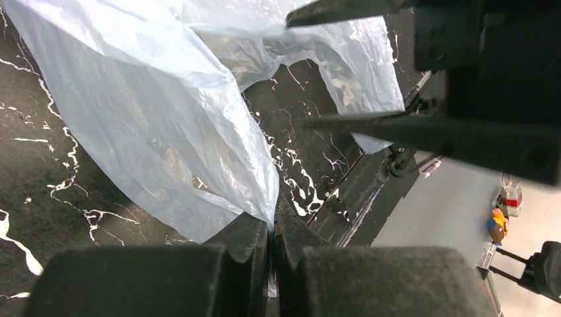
> In this picture, how far from the camera is pixel column 399, row 30? Round it.
Around 44 cm
> I need to know which is nearer the camera, pixel column 532, row 138 or pixel column 408, row 26.
Pixel column 532, row 138
> How far does pixel column 214, row 133 lie from the point of view of this shot? Round it.
Around 10 cm
> distance camera pixel column 31, row 176
Round it.
Around 19 cm
> Quick one: pixel column 544, row 280 nearer the lens than pixel column 519, row 246? Yes or no?
Yes
